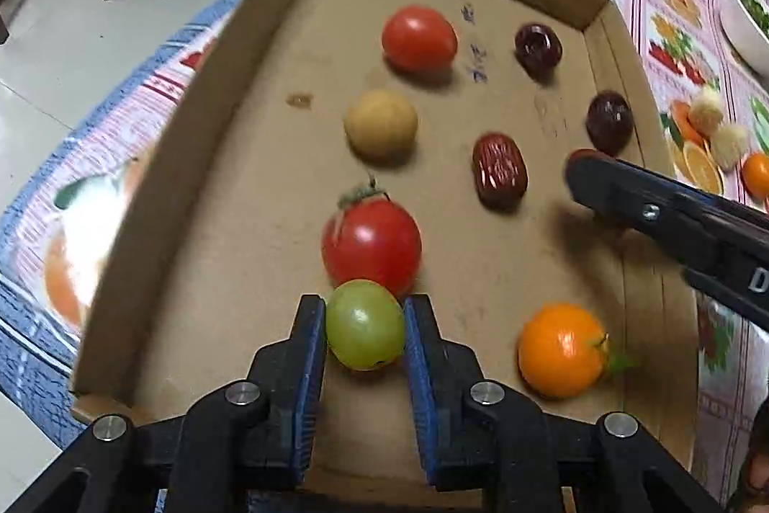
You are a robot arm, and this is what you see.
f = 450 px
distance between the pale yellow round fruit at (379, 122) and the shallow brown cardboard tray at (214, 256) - 7.8 cm
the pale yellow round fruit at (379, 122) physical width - 2.8 cm
